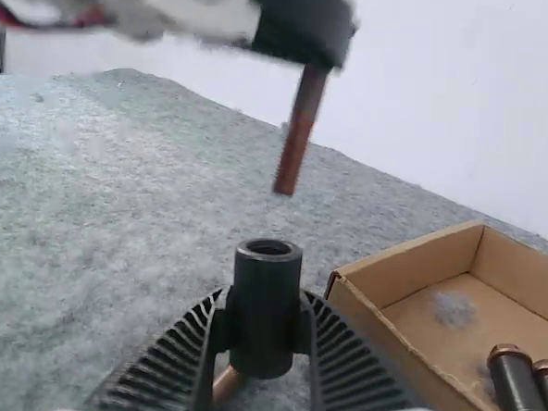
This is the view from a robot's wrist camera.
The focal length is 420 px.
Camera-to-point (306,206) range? The distance between the lens and point (306,206) is 0.352 meters.
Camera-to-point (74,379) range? The distance between the lens and point (74,379) is 0.174 meters.
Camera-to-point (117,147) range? The distance between the lens and point (117,147) is 0.399 meters.
